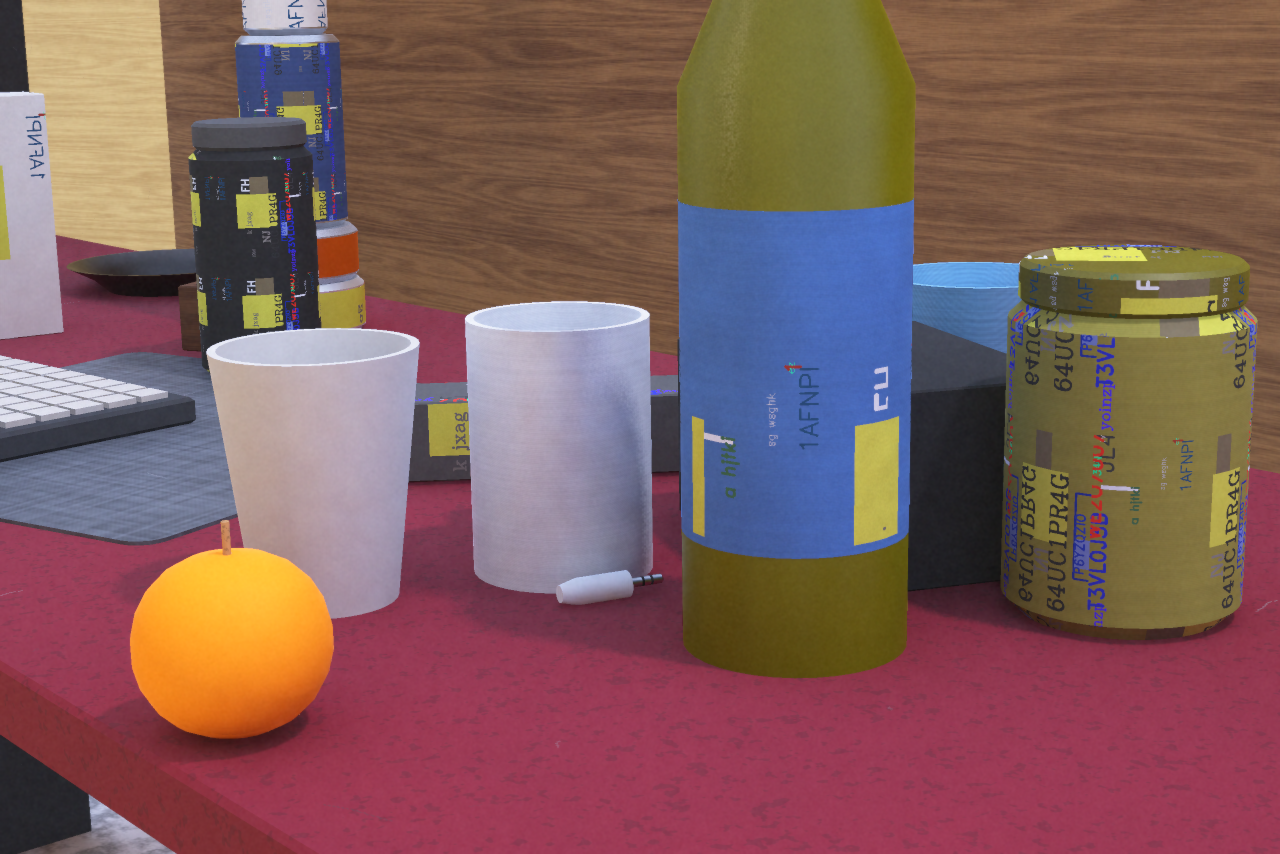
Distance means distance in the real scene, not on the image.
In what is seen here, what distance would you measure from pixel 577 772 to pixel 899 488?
0.15 meters

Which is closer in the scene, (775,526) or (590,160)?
(775,526)

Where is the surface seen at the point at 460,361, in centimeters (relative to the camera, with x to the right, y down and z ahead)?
(-10.8, -3.9, 116.1)

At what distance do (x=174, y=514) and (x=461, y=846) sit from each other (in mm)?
361

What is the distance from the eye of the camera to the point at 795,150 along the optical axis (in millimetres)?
582

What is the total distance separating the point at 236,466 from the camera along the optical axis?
2.227ft

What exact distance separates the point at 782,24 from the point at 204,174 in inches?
22.43

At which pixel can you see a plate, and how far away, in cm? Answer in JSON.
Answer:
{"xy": [140, 266], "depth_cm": 151.5}

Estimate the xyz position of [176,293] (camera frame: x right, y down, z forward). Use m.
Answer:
(-0.344, -0.099, 1.431)

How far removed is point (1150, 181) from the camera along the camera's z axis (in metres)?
1.08

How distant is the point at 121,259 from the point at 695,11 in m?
0.50

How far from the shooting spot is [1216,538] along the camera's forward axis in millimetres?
643

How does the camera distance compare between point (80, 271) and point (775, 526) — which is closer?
point (775, 526)

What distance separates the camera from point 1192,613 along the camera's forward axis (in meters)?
0.64

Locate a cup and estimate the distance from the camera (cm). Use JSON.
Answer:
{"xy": [322, 453], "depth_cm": 66.4}

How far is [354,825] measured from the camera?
1.688 feet

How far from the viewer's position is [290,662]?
0.56 m

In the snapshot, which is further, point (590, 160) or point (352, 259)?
point (590, 160)

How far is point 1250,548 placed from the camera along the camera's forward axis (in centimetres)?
75.3
